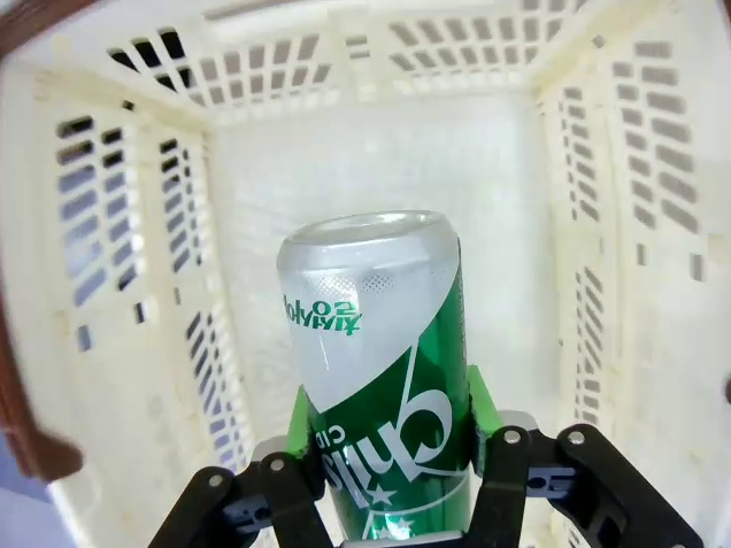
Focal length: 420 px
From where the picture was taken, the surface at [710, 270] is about 119 mm away.
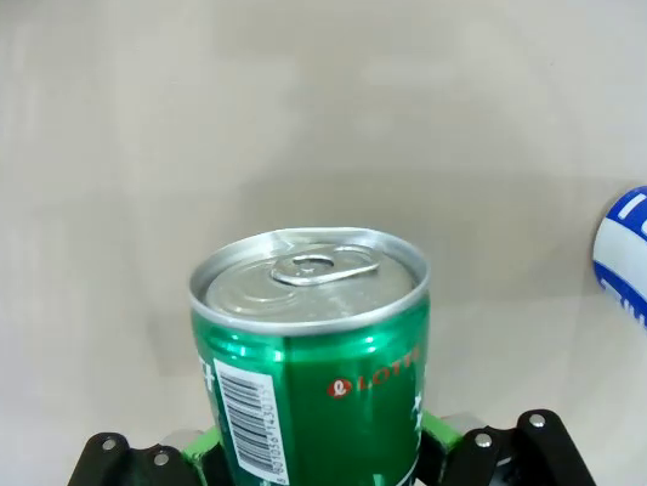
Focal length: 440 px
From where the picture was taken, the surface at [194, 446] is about 107 mm away.
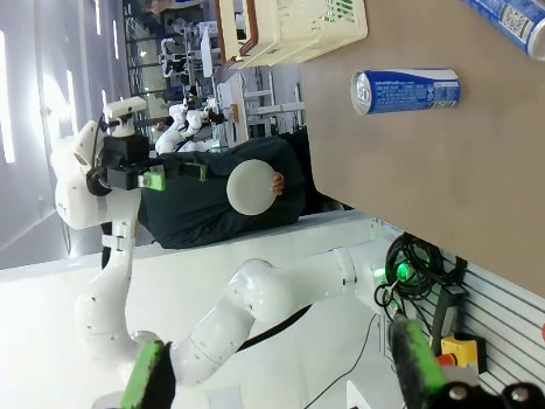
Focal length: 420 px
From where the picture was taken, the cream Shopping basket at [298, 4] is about 639 mm away.
